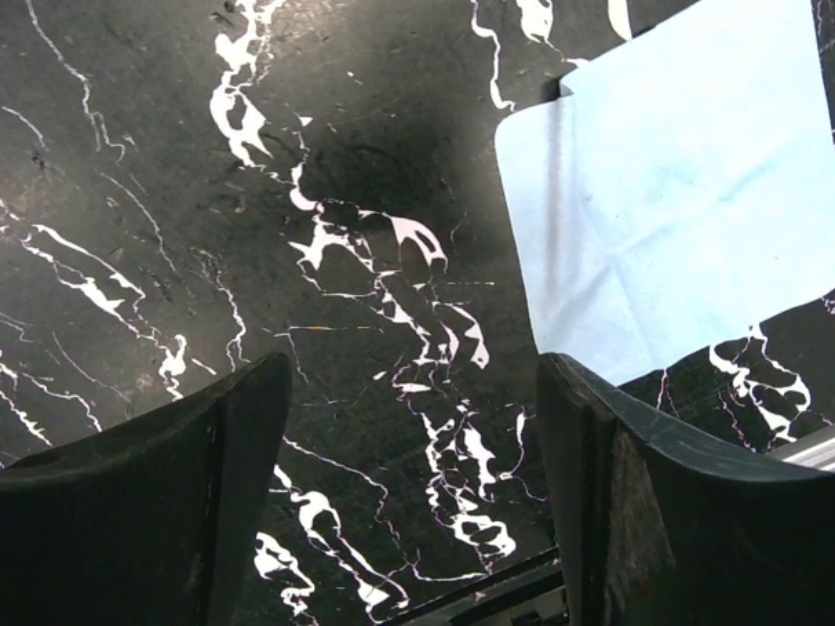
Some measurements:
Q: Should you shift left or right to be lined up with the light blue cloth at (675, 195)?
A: right
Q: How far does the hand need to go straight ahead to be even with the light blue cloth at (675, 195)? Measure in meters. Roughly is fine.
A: 0.08
